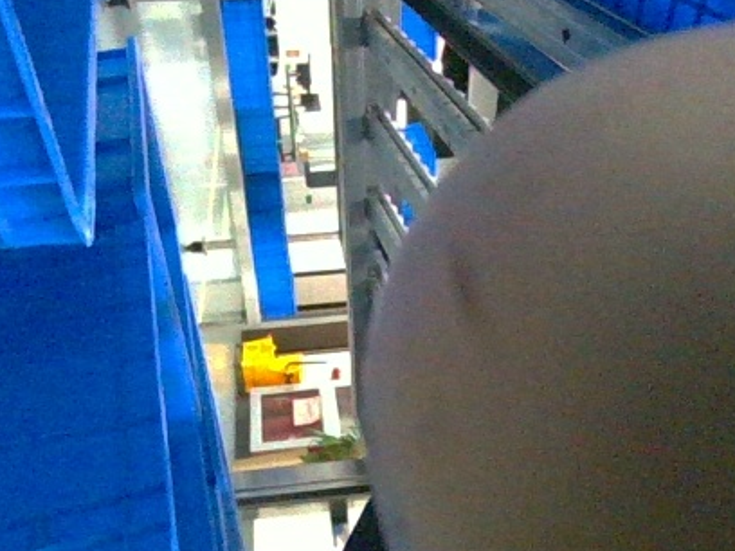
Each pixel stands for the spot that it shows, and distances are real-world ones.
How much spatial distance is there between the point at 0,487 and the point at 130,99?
1.780 ft

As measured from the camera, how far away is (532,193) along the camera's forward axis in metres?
0.061

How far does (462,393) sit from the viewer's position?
0.060 metres

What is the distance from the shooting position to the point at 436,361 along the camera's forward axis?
0.206ft

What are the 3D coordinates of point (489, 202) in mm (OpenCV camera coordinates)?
(11, -6, 64)

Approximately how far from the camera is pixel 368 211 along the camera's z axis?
1.309 metres

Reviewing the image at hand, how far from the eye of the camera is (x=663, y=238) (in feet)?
0.176

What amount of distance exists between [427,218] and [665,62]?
26mm

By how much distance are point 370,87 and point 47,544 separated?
0.936 metres

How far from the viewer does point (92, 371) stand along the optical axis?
0.555 metres

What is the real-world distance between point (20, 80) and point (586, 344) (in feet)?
0.748

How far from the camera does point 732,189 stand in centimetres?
5.3

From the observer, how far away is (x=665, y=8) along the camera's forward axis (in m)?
0.532

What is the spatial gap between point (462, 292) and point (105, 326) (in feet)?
1.900

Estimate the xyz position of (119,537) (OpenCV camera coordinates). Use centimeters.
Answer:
(-15.1, 16.0, 43.7)

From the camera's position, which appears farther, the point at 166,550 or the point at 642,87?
the point at 166,550

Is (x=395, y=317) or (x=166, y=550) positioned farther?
(x=166, y=550)

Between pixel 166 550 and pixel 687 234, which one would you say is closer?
pixel 687 234

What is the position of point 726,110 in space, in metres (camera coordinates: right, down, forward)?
(0.028, -0.013, 0.057)

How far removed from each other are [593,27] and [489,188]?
563 millimetres

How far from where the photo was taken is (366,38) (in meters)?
1.193
